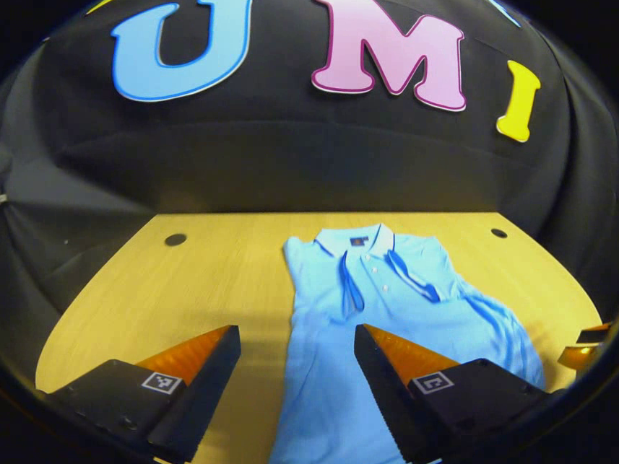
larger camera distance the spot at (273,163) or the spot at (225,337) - the spot at (273,163)
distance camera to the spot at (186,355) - 0.092 m
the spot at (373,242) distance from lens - 0.449 m
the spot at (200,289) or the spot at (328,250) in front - the spot at (200,289)
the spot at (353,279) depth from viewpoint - 0.357 m
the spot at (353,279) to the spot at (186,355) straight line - 0.296 m
